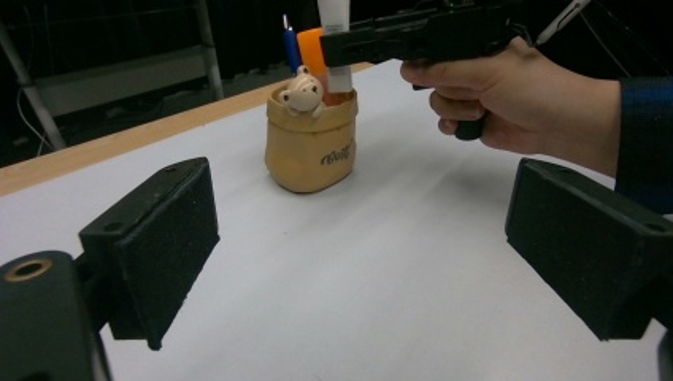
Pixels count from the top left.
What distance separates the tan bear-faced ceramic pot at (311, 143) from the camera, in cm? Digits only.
27.9

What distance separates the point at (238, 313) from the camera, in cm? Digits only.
21.0

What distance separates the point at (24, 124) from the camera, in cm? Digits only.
136.2

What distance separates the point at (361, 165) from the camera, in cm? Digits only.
34.8

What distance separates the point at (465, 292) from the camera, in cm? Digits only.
22.5

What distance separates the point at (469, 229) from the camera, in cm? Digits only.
27.5

